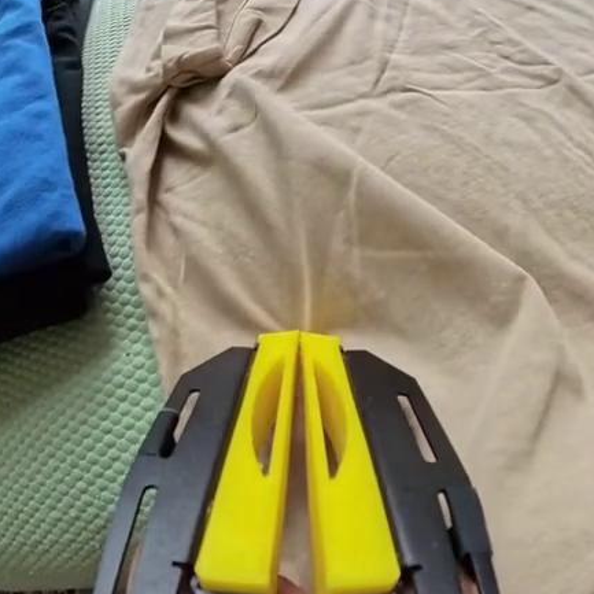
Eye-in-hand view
* **farther from lens, the spot at pixel (89, 228) or the spot at pixel (424, 284):** the spot at pixel (89, 228)
* **the spot at pixel (357, 36) depth from viewpoint:** 9.6 inches
* **the spot at pixel (579, 224) camera range:** 6.6 inches
* **the spot at pixel (146, 413)-to-spot at pixel (152, 151) depth gap:** 1.6 inches
* **the spot at pixel (432, 554) camera depth:** 2.3 inches
